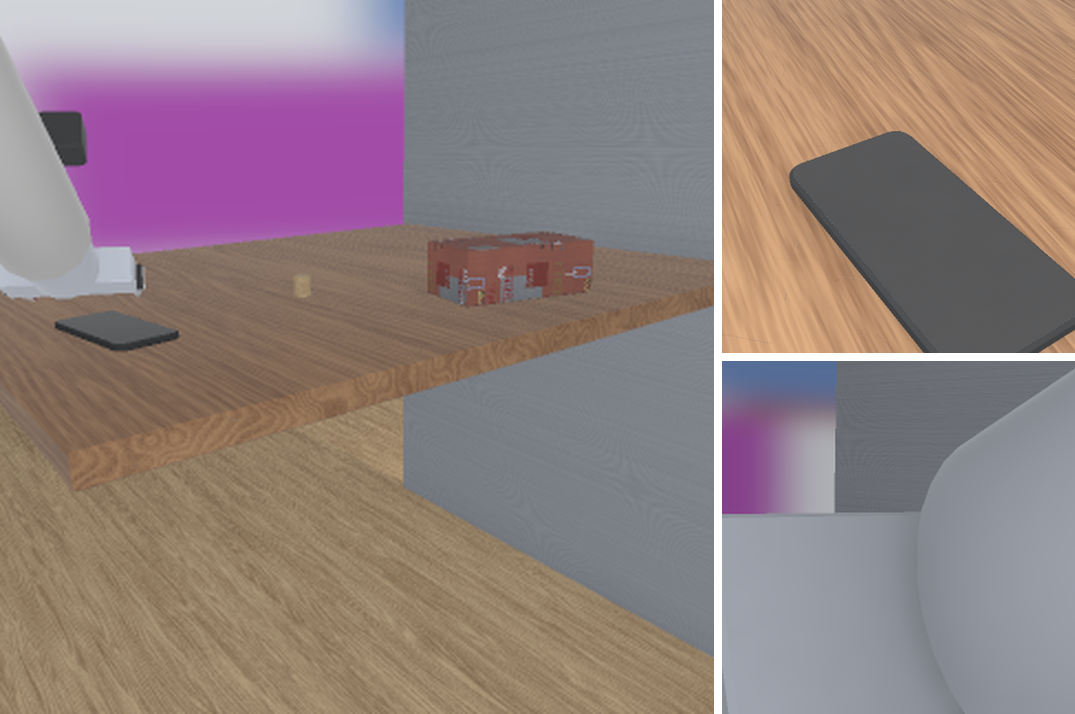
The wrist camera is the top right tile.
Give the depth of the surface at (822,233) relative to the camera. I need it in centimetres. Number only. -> 27
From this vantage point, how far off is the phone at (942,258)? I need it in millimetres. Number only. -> 250
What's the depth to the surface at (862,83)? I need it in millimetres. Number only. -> 384
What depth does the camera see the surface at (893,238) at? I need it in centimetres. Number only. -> 26
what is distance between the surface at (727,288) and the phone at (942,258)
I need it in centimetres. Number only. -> 9
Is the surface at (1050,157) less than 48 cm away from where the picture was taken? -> yes
